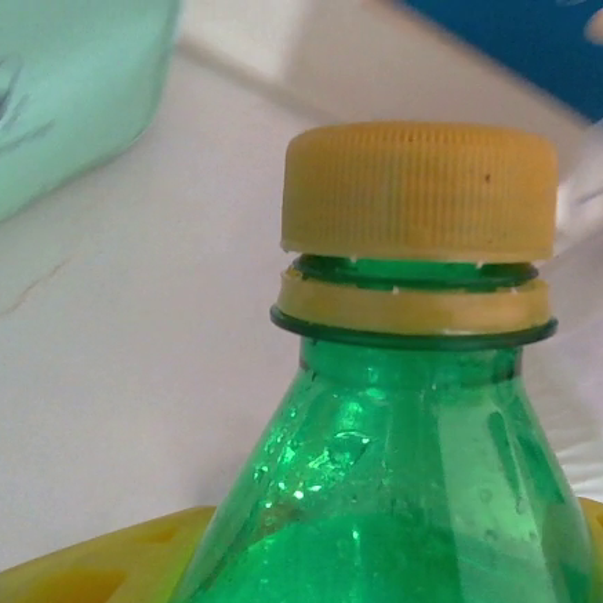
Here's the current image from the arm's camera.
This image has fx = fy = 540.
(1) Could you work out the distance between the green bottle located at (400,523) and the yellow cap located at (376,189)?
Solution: 3.8 cm
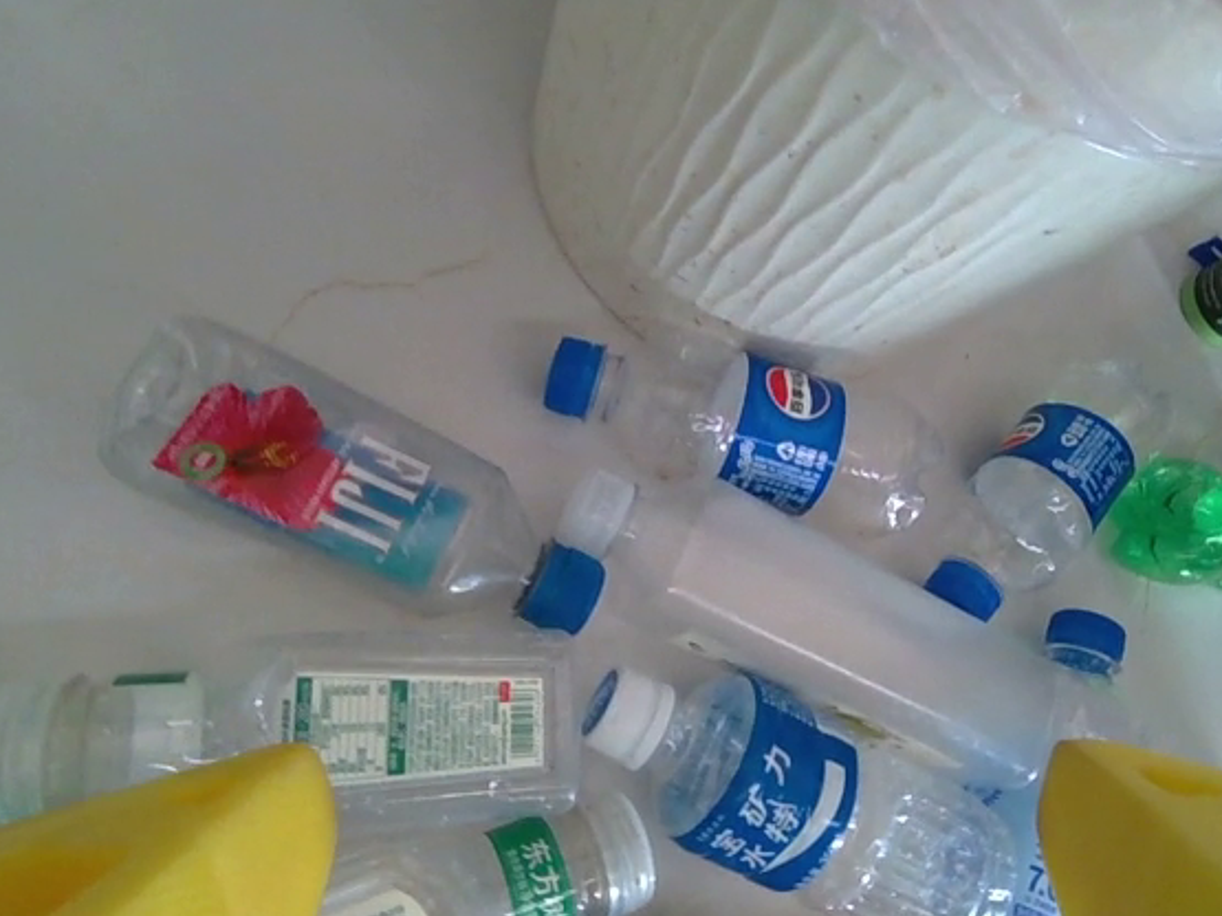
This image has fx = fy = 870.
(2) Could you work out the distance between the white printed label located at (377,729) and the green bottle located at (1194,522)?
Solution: 37.2 cm
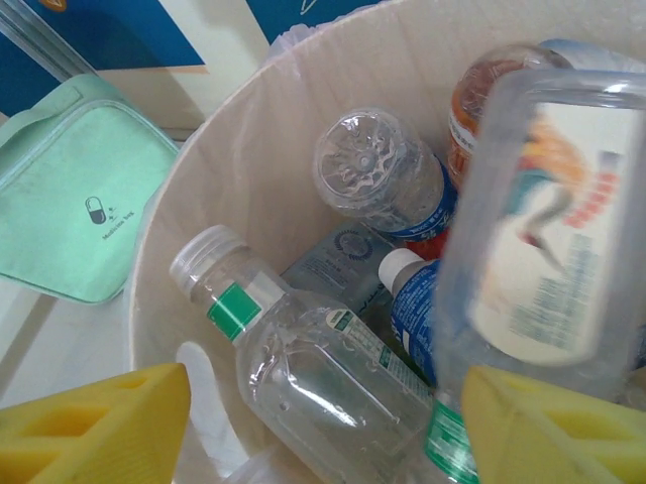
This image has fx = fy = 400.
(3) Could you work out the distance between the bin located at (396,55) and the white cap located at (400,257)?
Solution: 12.1 cm
